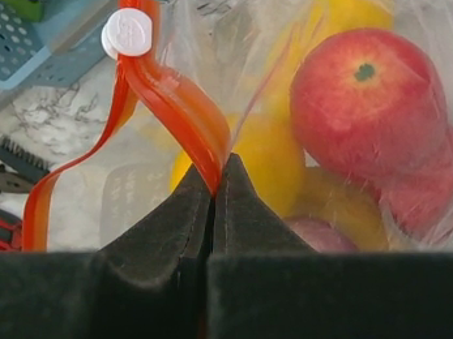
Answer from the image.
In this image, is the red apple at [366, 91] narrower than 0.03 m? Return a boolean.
false
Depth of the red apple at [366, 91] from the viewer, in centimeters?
24.6 cm
